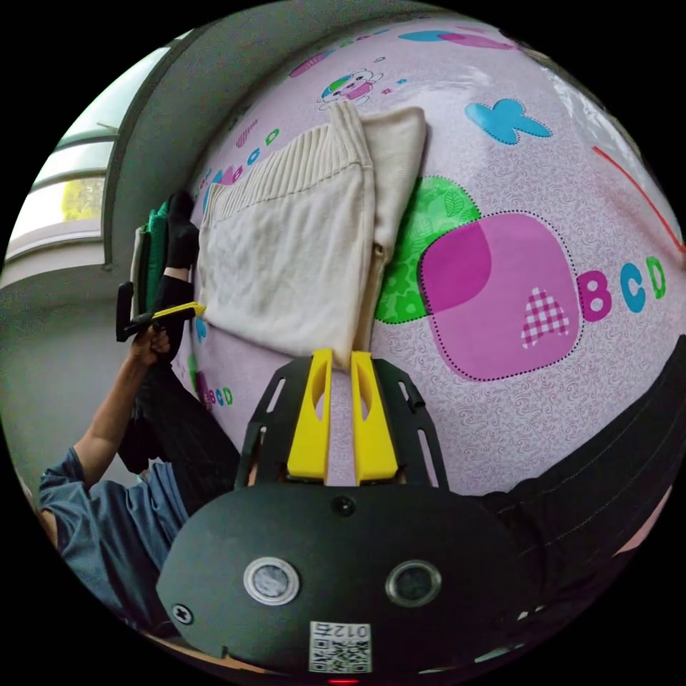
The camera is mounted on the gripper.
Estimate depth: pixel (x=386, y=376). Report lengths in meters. 0.097 m.
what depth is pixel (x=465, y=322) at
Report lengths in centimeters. 12.7 cm.
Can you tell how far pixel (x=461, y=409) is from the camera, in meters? 0.134 m.
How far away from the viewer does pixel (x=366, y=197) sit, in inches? 5.2 in.
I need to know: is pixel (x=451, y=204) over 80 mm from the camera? Yes.
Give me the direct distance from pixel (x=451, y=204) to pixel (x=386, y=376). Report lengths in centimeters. 13.8 cm.
